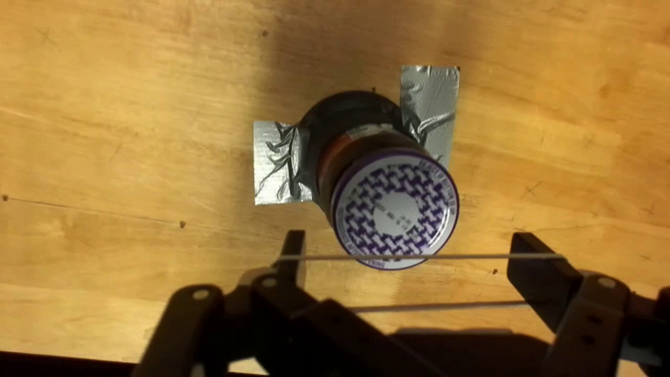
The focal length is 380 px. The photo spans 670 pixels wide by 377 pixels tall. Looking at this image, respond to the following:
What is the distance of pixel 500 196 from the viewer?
351 millimetres

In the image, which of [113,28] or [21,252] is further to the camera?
[21,252]

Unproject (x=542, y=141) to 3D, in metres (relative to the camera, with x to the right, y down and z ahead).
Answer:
(0.181, -0.043, 0.339)

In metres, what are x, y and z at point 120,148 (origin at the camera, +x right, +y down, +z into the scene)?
(-0.170, -0.032, 0.301)

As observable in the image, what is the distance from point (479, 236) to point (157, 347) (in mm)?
327

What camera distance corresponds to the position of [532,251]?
143mm

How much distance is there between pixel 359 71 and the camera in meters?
0.302

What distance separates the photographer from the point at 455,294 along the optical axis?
0.383 m

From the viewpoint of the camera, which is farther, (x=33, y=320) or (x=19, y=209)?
(x=33, y=320)

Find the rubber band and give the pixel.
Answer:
(474,256)

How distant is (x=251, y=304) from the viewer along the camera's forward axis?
4.36 inches

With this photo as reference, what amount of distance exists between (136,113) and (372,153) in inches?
8.06

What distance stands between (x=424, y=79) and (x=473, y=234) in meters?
0.153

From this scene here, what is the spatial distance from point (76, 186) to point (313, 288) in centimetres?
21.7

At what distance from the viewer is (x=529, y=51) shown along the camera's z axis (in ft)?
1.024

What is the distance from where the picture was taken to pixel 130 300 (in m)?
0.346

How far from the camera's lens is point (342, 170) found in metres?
0.195
